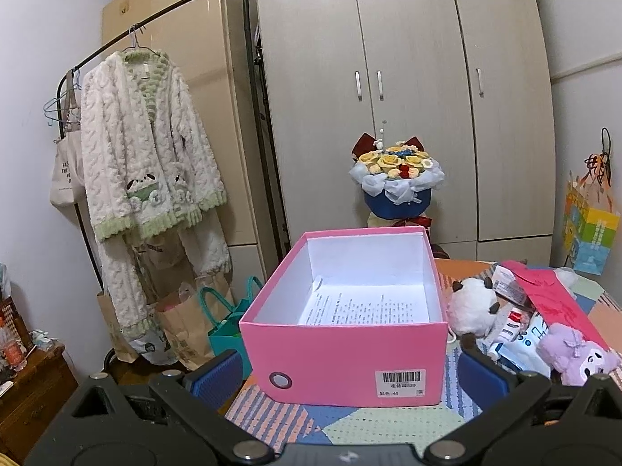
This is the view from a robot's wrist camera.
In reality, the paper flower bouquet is 26.2 centimeters wide.
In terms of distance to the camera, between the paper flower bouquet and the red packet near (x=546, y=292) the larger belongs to the paper flower bouquet.
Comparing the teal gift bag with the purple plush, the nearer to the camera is the purple plush.
